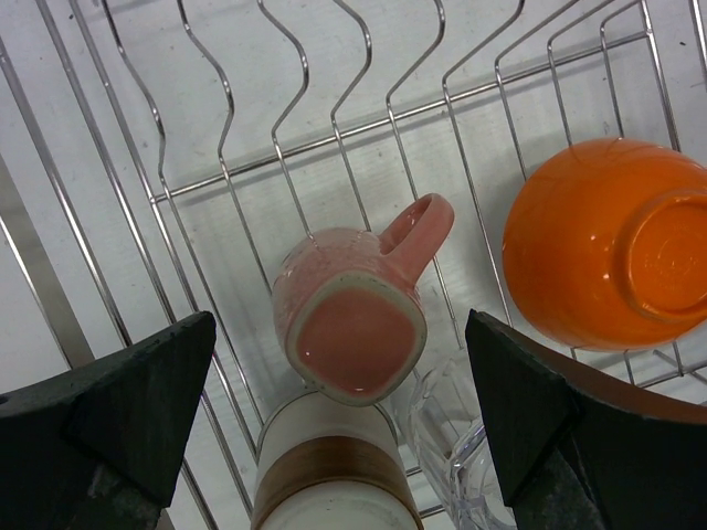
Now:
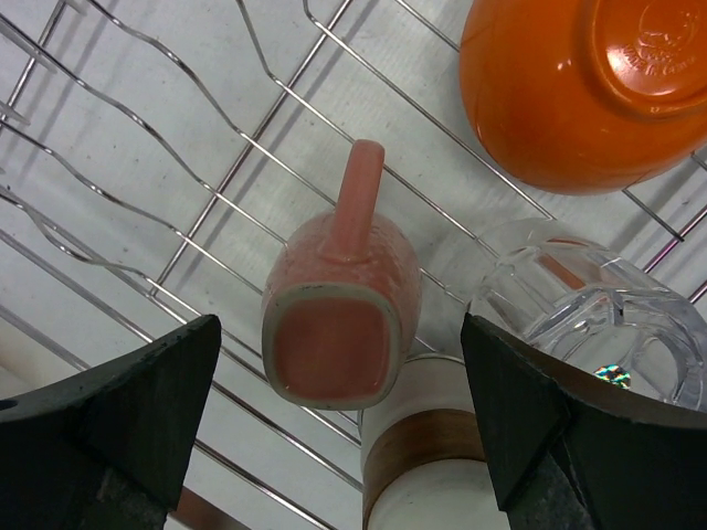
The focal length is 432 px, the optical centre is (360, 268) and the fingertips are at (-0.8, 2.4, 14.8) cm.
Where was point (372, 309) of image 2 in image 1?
[409, 329]
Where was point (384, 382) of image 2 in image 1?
[382, 389]
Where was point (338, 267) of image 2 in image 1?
[397, 280]
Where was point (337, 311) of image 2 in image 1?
[382, 314]
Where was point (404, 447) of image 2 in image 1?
[320, 461]
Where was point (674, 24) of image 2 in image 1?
[681, 258]
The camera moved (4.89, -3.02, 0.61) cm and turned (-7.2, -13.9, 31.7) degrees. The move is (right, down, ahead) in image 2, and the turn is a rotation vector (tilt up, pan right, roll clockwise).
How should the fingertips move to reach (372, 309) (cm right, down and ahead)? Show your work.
In image 1: (409, 329)
Lens distortion: small
Without the rotation = (409, 329) rotated by (7.2, 13.9, -31.7) degrees = (526, 213)
Disparity in x = 526 - 372 = 154 px
Pixels from centre = 526 - 360 = 166 px
Depth = (focal length · move right - pixels from centre · move ahead) / disparity = (432 · 4.89 - 166 · 0.61) / 154 = (2112.48 - 101.26) / 154 = 2011.22 / 154 = 13.1 cm
Right of the camera = (x - centre x) · depth / focal length = (372 - 360) · 13.1 / 432 = 0.4 cm
Down from the camera = (y - centre y) · depth / focal length = (309 - 268) · 13.1 / 432 = 1.2 cm
From the fingertips = (right, down, depth) - fingertips = (0.4, 1.2, 13.1) - (-0.8, 2.4, 14.8) = (1.2, -1.2, -1.7) cm
Would closing now pinch that exact spot? no
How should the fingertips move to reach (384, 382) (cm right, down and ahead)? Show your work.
In image 1: (382, 389)
Lens distortion: small
Without the rotation = (382, 389) rotated by (7.2, 13.9, -31.7) degrees = (532, 280)
Disparity in x = 532 - 384 = 148 px
Pixels from centre = 532 - 360 = 172 px
Depth = (focal length · move right - pixels from centre · move ahead) / disparity = (432 · 4.89 - 172 · 0.61) / 148 = (2112.48 - 104.92) / 148 = 2007.56 / 148 = 13.6 cm
Right of the camera = (x - centre x) · depth / focal length = (384 - 360) · 13.6 / 432 = 0.8 cm
Down from the camera = (y - centre y) · depth / focal length = (382 - 268) · 13.6 / 432 = 3.6 cm
From the fingertips = (right, down, depth) - fingertips = (0.8, 3.6, 13.6) - (-0.8, 2.4, 14.8) = (1.6, 1.2, -1.2) cm
Would closing now pinch that exact spot? yes
